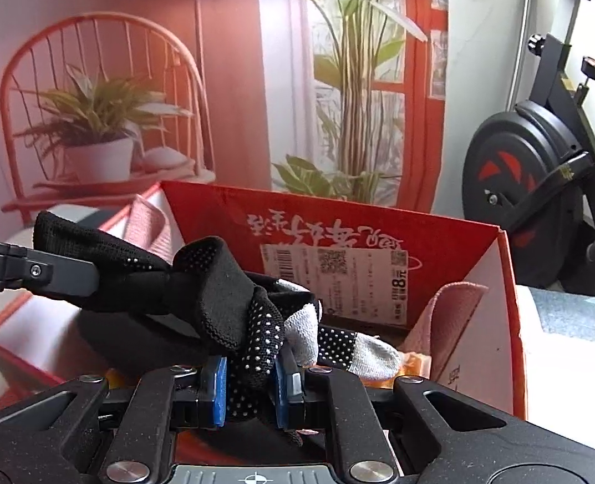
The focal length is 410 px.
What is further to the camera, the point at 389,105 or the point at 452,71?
the point at 452,71

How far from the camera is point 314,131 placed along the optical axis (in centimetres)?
79.9

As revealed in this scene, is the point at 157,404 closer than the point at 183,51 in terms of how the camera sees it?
Yes

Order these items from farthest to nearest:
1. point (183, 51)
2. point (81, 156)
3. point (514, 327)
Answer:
1. point (81, 156)
2. point (183, 51)
3. point (514, 327)

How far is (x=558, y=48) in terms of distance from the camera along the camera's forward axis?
71.5 cm

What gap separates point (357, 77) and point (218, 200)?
0.518 metres

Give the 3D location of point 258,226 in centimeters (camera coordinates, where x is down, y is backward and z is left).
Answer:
(-1.3, -36.4, 3.5)

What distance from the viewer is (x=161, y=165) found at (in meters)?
0.776

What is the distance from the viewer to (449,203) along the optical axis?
1.319 m

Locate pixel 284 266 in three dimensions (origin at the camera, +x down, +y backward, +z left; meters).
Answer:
(0.022, -0.374, 0.012)

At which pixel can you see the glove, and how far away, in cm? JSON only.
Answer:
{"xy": [226, 303], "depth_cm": 14.6}

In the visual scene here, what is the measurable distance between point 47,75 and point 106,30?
0.141 meters

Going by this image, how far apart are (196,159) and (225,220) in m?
0.460

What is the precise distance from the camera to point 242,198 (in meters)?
0.356

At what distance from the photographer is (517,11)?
103.6 cm

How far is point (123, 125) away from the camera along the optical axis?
71.3 cm

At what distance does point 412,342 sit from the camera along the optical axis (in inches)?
11.41

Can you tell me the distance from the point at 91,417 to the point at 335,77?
0.770 m
